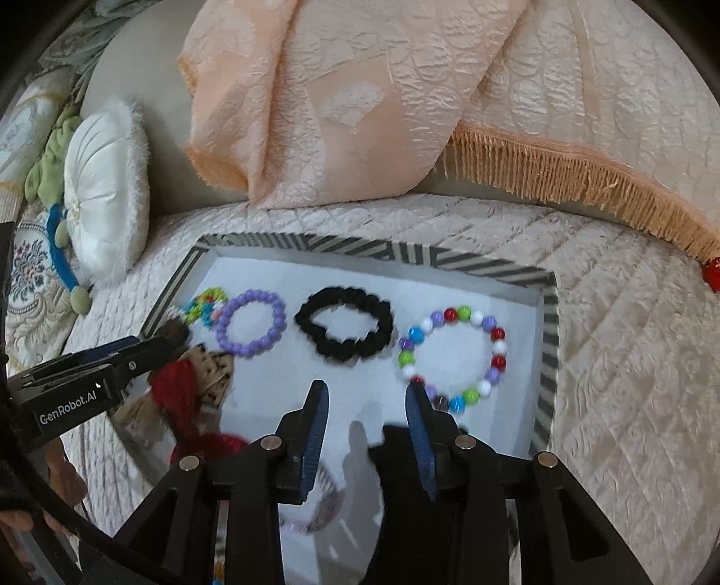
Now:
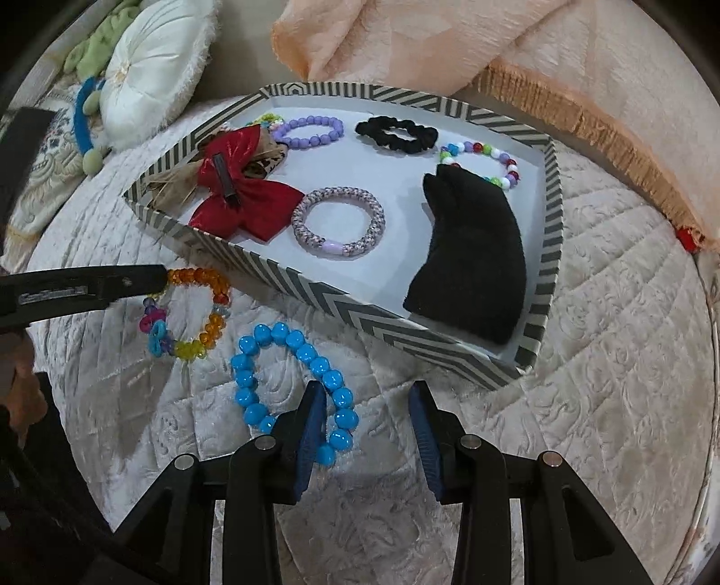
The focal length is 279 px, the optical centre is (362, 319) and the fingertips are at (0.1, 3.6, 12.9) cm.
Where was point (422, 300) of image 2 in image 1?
out of view
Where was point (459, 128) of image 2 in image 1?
[425, 276]
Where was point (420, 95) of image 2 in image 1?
[365, 241]
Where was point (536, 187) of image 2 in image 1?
[532, 348]
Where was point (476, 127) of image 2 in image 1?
[447, 273]
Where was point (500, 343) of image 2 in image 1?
out of view
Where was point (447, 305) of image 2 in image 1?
out of view
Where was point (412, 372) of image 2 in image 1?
out of view
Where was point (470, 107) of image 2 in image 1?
[433, 249]
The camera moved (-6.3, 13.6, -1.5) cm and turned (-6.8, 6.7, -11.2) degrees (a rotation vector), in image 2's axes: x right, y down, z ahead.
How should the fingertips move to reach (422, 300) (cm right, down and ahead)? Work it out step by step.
Match in image 1: out of view, so can't triangulate
Depth by eye ~ 11.3 cm
Right of the camera = (x - centre x) * depth / focal length = (422 - 362) * 11.3 / 279 = 2.4 cm
Down from the camera = (y - centre y) * depth / focal length = (300 - 319) * 11.3 / 279 = -0.8 cm
From the fingertips = (right, down, depth) - fingertips = (2.4, -0.8, 11.3) - (0.1, 3.6, 12.9) = (2.3, -4.4, -1.6) cm
Between the fingers? no
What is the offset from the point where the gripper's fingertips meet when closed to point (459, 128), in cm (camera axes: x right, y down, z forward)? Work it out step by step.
Match in image 1: (425, 276)
Lens distortion: too large to triangulate
Depth by eye ~ 20.6 cm
Right of the camera ~ 9.2 cm
Down from the camera ~ -18.1 cm
From the fingertips = (right, down, depth) - fingertips = (9.2, -18.1, 20.6) - (0.1, 3.6, 12.9) = (9.1, -21.7, 7.7) cm
Between the fingers? no
